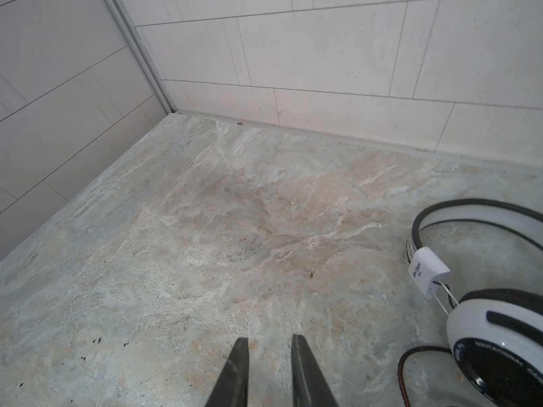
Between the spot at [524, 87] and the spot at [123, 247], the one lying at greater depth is the spot at [123, 247].
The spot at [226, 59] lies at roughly 53.9 cm from the camera.
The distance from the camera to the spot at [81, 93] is 57.8 cm.
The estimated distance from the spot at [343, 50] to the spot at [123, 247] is 51.0 cm.
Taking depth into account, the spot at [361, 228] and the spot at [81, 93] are 70.9 cm apart.
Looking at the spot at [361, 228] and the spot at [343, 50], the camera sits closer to the spot at [361, 228].
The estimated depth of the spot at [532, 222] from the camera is 27.6 cm.
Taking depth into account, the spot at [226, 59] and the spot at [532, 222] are 58.8 cm apart.
